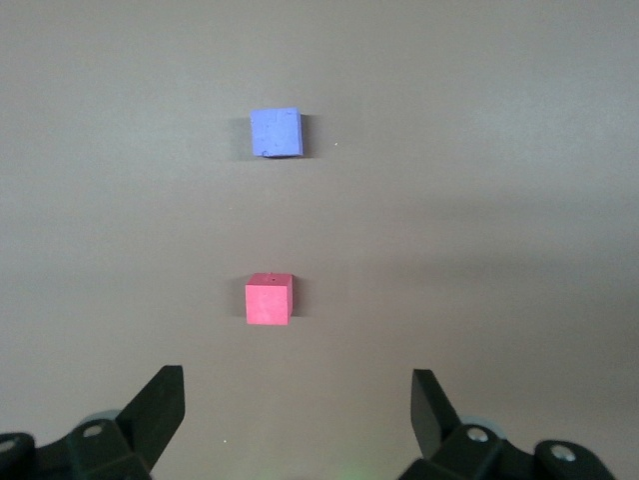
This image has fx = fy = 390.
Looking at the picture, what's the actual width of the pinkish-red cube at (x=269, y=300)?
6.7 cm

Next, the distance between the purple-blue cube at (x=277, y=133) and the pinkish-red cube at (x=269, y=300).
22.9 cm

